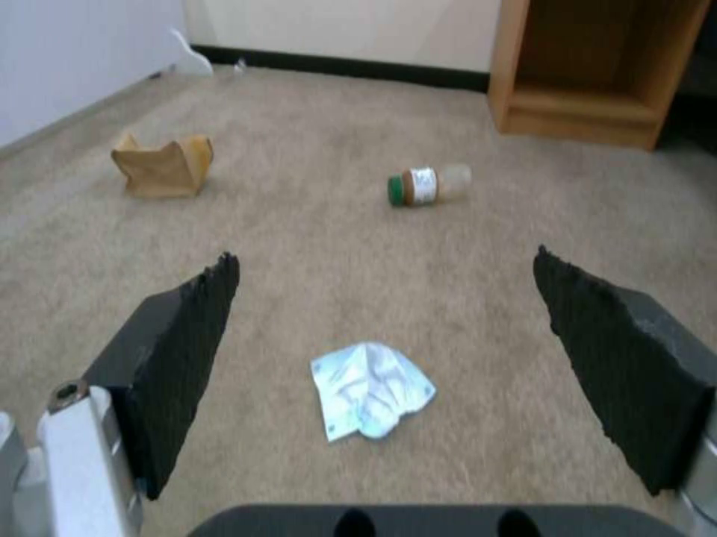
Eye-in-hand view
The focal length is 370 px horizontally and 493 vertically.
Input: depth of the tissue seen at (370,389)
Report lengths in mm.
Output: 409
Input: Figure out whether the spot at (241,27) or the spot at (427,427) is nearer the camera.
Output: spot at (427,427)
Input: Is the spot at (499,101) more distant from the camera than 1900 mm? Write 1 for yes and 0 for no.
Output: 0
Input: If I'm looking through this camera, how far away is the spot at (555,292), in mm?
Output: 110
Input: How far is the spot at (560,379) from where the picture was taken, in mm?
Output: 449
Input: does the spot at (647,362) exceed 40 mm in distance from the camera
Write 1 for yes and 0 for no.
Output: 1
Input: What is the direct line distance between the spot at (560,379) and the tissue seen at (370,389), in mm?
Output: 240
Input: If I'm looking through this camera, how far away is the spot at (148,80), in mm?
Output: 1216
